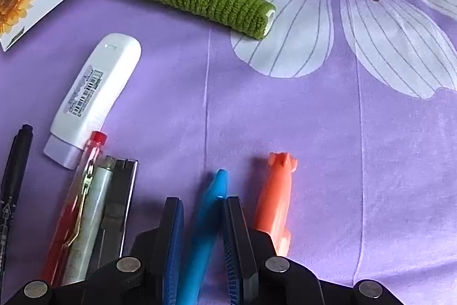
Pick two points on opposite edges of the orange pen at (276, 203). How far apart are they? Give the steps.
Actual span ≈ 1.3 cm
Endpoints: (257, 202), (290, 204)
Span in the image = sqrt((290 - 257)^2 + (204 - 202)^2) = 33 px
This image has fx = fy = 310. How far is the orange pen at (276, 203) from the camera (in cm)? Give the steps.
Distance = focal length * actual span / span in the image = 310 * 1.3 / 33 = 12.2 cm
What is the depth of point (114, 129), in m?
0.16
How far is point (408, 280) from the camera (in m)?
0.10
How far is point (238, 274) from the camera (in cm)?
7.8
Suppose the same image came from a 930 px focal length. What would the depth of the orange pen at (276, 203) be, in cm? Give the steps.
Distance = focal length * actual span / span in the image = 930 * 1.3 / 33 = 36.6 cm
